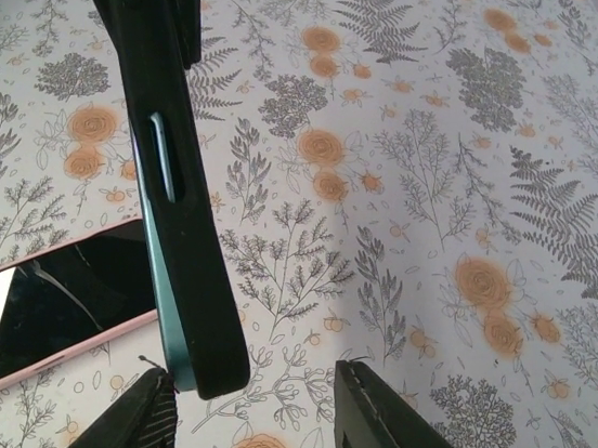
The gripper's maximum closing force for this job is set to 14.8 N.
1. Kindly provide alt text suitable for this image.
A slotted object is suspended over a floral-patterned surface beside a flat device.
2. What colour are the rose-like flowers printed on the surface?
The rose-like flowers are orange.
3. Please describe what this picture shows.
The picture shows a black and teal object with a slot held above a surface with a botanical print, with a flat, dark-screened device lying to the left and dark gripper fingers at the lower edge.
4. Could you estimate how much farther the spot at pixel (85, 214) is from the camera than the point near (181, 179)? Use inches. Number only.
9.3
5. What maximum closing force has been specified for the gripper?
The specified maximum closing force is 14.8 N.
